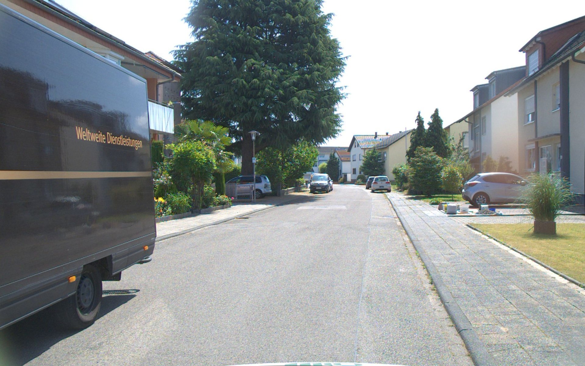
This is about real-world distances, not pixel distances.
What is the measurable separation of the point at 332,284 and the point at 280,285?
2.50 ft

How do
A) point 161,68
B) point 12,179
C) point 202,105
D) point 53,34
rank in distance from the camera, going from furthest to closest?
point 202,105 → point 161,68 → point 53,34 → point 12,179

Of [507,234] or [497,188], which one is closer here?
[507,234]

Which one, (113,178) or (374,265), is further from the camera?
(374,265)

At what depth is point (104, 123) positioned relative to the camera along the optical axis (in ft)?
18.0

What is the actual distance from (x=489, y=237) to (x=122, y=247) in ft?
28.9

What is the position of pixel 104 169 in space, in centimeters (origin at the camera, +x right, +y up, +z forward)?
(-209, 11, 532)

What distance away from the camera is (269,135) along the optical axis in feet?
112

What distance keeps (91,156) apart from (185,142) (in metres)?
17.8

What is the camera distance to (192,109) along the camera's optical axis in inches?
1570

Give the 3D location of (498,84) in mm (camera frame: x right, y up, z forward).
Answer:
(15456, 7008, 37901)

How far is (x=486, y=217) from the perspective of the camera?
55.4 feet

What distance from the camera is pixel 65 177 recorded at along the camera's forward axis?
4.58m

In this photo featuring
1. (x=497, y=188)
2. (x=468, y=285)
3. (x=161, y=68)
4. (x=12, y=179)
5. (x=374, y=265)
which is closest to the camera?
(x=12, y=179)

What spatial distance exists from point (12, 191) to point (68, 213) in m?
0.74

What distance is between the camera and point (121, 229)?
18.7ft

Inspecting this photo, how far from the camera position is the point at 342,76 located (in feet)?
117

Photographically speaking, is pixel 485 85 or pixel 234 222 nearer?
pixel 234 222

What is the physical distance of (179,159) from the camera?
65.2 feet

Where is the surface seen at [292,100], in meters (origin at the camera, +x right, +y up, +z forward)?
(-0.27, 4.93, 31.86)

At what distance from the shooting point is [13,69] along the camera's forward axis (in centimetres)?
395

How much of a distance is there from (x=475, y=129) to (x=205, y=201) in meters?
28.8

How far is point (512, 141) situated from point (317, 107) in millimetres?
15055
